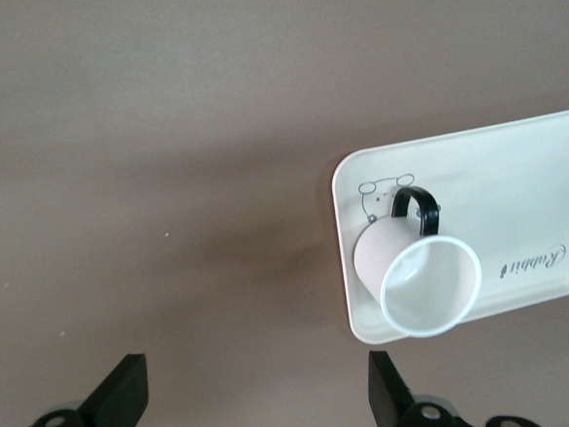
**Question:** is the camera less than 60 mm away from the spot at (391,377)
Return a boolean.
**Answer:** false

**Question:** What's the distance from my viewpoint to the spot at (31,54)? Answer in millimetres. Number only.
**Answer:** 302

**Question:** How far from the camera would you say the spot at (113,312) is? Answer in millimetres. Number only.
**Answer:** 369

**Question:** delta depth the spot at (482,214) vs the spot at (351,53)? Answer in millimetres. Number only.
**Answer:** 67

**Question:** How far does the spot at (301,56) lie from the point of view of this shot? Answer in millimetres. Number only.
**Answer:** 337

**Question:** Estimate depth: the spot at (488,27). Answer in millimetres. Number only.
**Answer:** 358

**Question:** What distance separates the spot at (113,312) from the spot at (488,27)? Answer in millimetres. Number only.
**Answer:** 457

